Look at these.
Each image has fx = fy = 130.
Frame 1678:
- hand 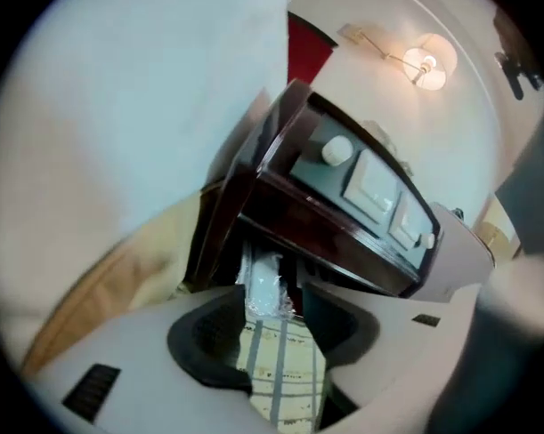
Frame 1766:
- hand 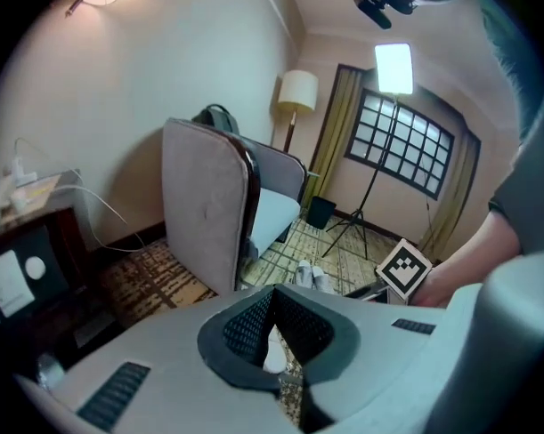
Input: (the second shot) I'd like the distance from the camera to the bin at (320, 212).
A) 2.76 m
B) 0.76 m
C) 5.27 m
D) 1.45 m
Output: D)
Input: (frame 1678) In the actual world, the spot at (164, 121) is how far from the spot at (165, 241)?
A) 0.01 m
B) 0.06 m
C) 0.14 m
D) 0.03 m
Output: C)
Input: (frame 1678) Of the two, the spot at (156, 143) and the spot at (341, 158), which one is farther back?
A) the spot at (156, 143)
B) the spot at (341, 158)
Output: B)
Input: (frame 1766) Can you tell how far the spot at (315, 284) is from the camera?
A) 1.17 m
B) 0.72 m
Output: B)
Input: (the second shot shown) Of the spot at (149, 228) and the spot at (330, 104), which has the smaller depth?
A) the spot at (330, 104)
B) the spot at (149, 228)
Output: B)
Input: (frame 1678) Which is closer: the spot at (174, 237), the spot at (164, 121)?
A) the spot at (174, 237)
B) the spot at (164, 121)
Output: B)
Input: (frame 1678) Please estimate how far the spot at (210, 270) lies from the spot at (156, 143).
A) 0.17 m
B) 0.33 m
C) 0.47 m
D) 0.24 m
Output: D)
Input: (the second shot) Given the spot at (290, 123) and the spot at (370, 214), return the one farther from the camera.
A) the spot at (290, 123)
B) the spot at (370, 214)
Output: B)
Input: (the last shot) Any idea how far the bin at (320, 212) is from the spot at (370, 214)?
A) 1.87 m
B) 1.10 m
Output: B)
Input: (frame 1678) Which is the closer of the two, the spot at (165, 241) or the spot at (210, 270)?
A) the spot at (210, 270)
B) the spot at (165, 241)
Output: B)
